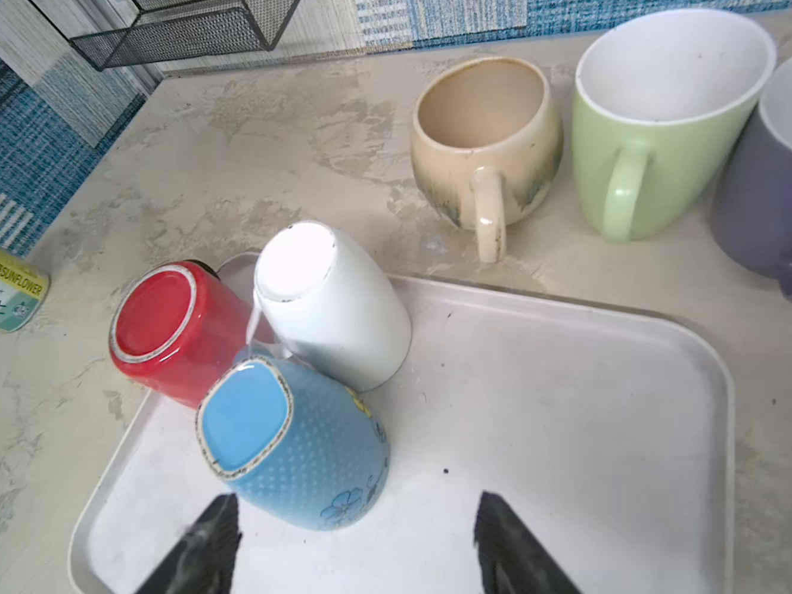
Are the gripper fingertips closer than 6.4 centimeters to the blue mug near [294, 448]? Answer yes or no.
no

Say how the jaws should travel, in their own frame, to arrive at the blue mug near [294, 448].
3.1 centimeters to the left, then 5.7 centimeters down, then 7.6 centimeters forward

